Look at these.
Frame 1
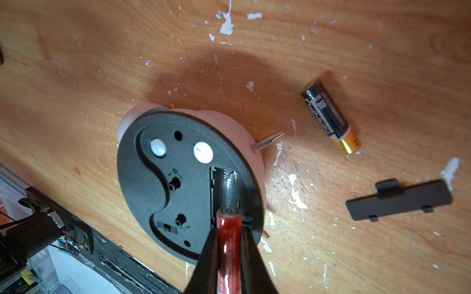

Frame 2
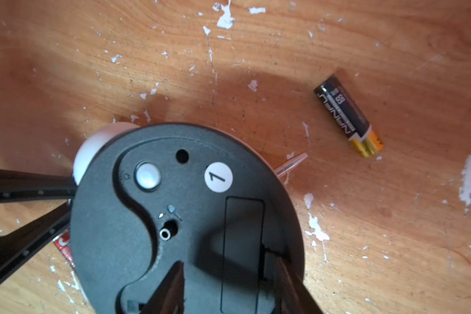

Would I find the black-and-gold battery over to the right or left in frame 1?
Right.

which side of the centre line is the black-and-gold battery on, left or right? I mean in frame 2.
Right.

